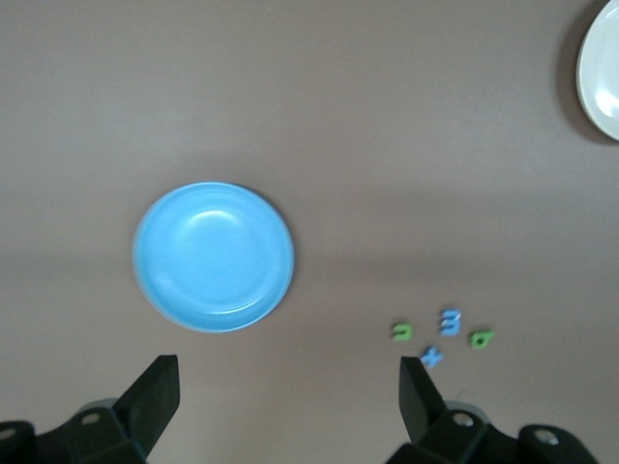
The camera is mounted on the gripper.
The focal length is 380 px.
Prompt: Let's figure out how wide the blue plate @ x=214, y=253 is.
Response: 20.4 centimeters

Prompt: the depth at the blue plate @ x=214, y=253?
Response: 49.9 centimeters

